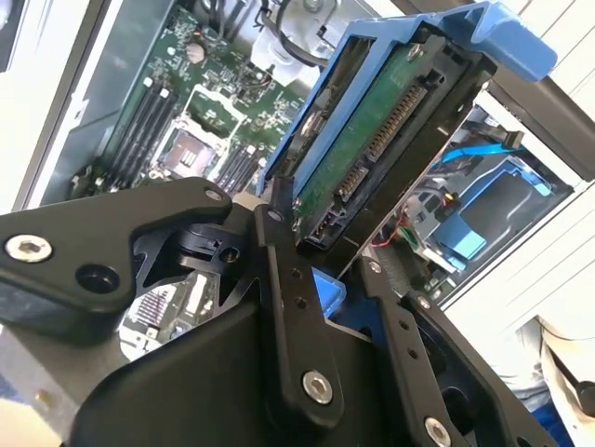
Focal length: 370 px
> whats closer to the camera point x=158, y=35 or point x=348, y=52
point x=348, y=52
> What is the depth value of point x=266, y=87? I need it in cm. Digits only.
44.1
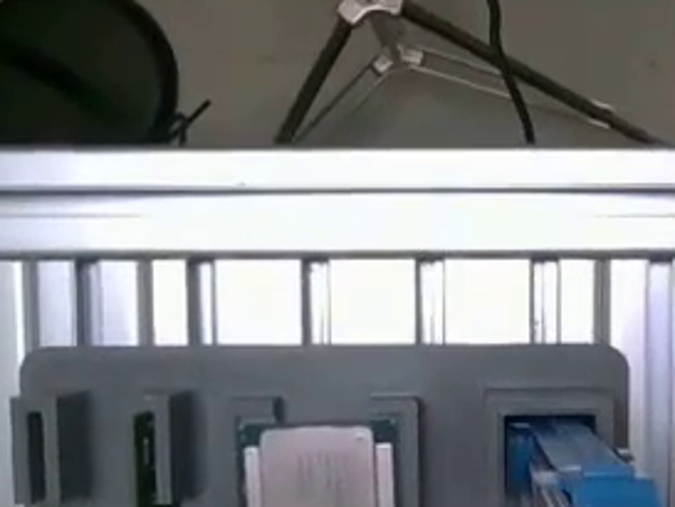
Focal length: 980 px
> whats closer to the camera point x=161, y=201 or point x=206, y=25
point x=161, y=201
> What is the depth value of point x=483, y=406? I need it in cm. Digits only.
32.3
